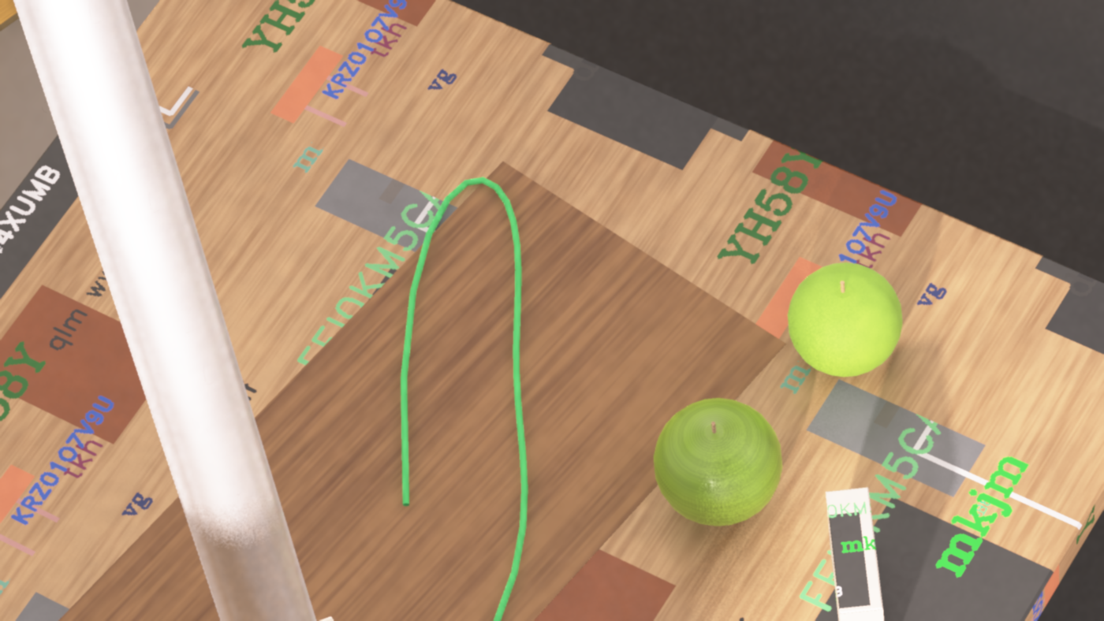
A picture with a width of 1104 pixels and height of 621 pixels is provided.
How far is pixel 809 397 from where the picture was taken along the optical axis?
111.53 inches

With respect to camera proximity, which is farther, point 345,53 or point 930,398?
point 345,53

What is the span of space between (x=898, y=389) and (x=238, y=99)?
50.3 centimetres

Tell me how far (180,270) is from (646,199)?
2.159 feet

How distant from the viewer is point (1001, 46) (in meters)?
2.987

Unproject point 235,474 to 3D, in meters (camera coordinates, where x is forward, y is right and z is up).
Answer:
(2.449, -0.174, -0.090)

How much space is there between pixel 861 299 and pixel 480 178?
296mm

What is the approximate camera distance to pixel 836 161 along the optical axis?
322.5 centimetres

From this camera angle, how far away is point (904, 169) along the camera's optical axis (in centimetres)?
318.2

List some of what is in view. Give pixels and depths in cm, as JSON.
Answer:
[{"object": "box", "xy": [854, 555], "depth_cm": 268.6}]

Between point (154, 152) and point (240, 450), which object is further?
point (240, 450)

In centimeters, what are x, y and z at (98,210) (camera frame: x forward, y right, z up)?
(228.0, -23.3, 5.1)

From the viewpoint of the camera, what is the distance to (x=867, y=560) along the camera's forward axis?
2.683m

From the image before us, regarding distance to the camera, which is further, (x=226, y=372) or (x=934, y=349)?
(x=934, y=349)

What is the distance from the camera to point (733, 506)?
274.2 centimetres

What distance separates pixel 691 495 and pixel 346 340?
0.922ft

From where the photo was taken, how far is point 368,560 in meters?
2.798

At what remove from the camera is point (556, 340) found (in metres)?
2.874
